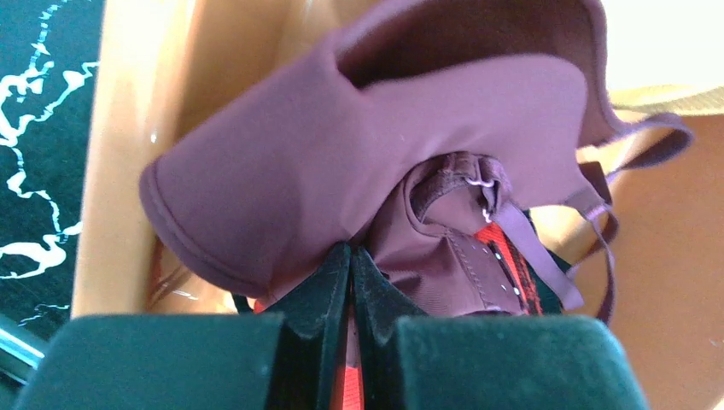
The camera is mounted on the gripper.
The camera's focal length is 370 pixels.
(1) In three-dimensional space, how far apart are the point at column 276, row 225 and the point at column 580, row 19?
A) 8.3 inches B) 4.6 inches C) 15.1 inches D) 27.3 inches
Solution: B
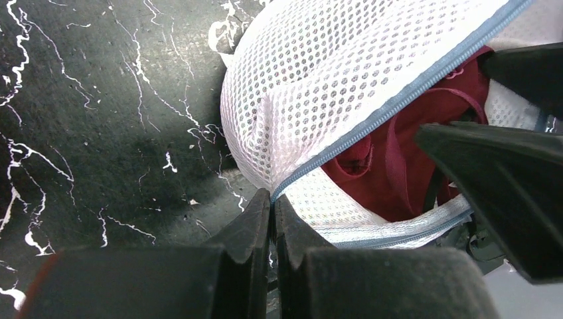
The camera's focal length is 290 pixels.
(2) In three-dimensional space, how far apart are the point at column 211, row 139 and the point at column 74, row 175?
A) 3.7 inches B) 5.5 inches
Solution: A
